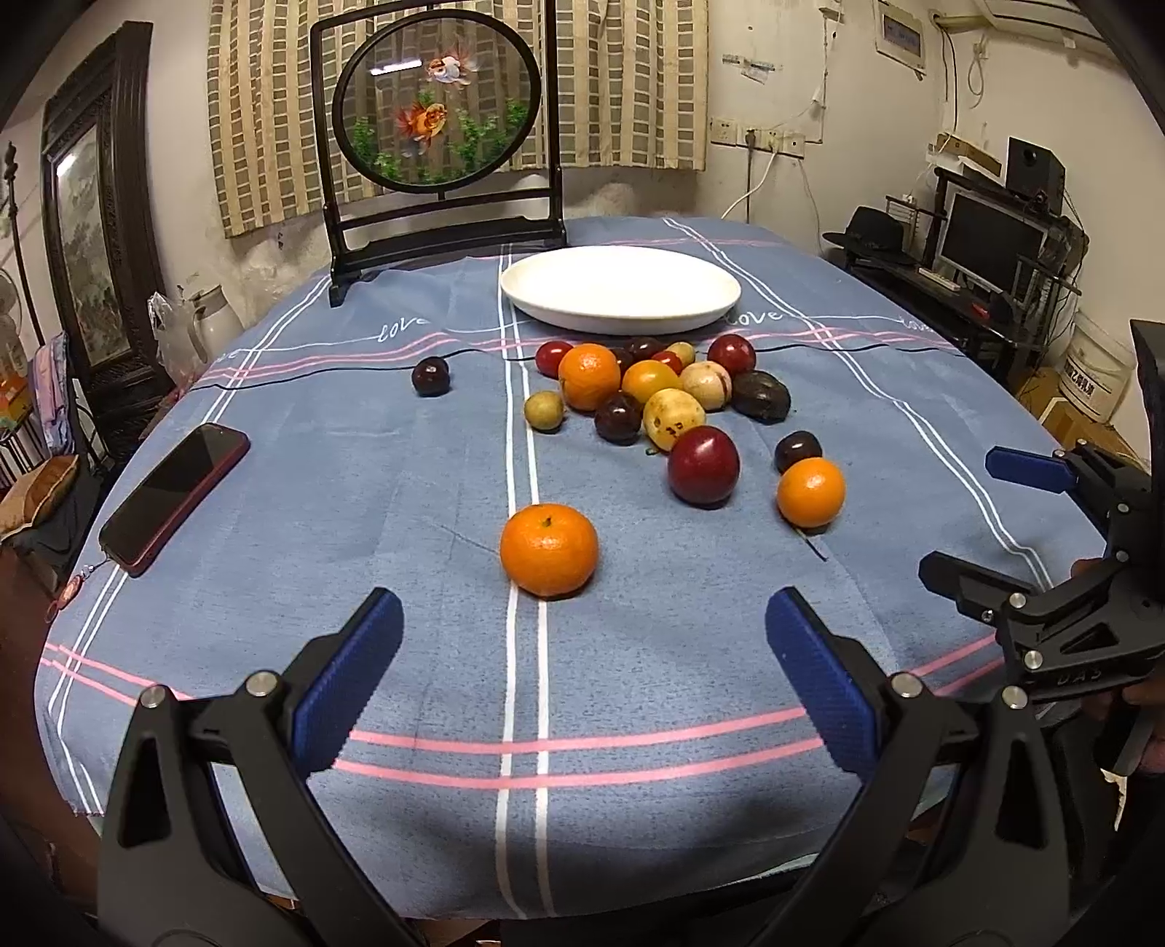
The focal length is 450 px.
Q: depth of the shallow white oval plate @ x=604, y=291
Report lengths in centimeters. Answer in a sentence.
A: The camera sees the shallow white oval plate @ x=604, y=291 at a depth of 48.4 cm.
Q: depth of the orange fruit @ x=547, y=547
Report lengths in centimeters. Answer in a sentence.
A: The camera sees the orange fruit @ x=547, y=547 at a depth of 18.7 cm.
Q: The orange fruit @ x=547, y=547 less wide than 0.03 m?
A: No.
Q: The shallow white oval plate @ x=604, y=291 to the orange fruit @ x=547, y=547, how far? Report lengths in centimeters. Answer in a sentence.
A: The shallow white oval plate @ x=604, y=291 and the orange fruit @ x=547, y=547 sit about 37.9 cm from each other.
